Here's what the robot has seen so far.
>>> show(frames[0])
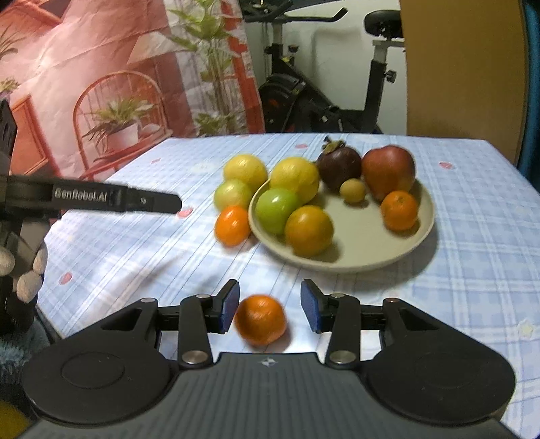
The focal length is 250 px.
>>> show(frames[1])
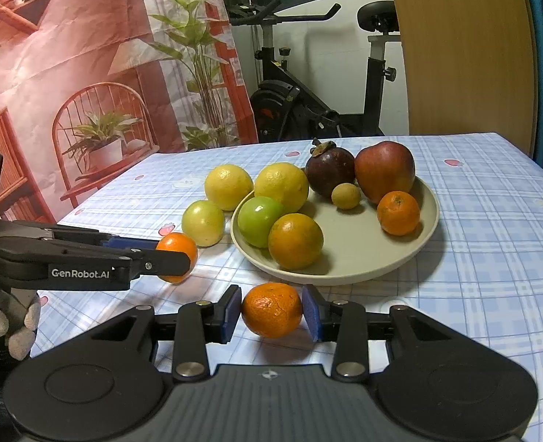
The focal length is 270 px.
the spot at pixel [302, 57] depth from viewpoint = 134 cm
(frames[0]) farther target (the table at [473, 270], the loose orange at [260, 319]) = the table
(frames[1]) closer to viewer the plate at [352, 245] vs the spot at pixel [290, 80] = the plate at [352, 245]
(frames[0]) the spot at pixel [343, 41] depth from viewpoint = 104 cm
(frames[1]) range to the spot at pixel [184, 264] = 19 cm
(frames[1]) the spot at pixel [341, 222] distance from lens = 26 cm
